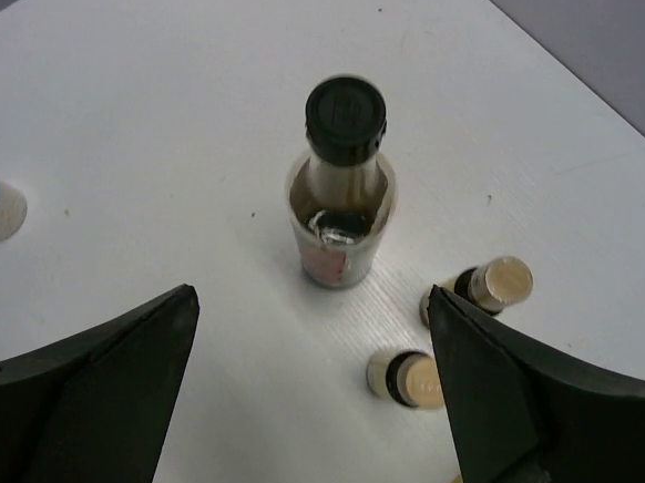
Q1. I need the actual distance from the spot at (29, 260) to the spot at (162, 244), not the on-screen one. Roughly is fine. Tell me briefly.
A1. About 5 inches apart.

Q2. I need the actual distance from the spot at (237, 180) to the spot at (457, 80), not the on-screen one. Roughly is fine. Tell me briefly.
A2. About 10 inches apart.

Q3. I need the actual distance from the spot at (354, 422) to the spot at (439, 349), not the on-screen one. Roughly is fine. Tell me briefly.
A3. About 10 inches apart.

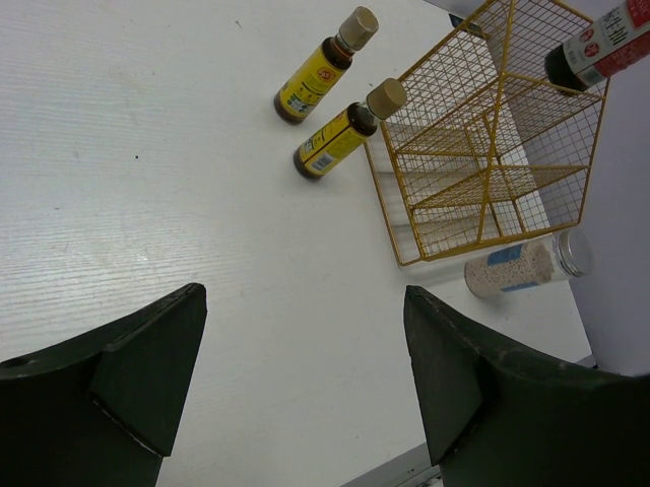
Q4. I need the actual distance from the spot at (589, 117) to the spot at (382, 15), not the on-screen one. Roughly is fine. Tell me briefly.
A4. About 17 inches apart.

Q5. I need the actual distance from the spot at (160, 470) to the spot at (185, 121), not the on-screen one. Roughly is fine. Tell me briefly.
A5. About 14 inches apart.

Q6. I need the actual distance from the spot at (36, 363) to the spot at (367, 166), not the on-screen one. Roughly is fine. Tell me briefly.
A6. About 19 inches apart.

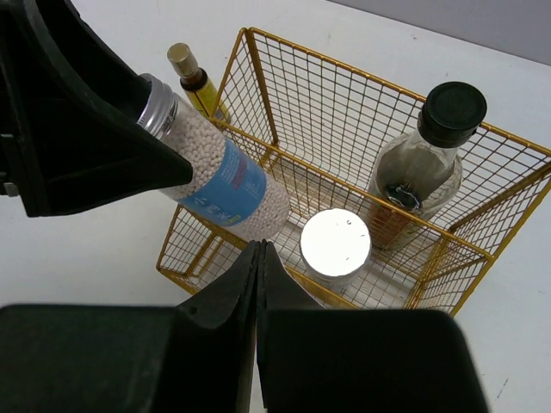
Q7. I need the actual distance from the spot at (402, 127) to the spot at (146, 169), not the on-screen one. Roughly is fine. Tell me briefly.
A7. About 16 inches apart.

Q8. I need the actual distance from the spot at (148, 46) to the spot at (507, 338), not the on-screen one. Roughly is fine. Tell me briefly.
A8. About 27 inches apart.

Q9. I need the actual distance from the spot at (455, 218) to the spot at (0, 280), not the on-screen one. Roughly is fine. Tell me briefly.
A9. About 26 inches apart.

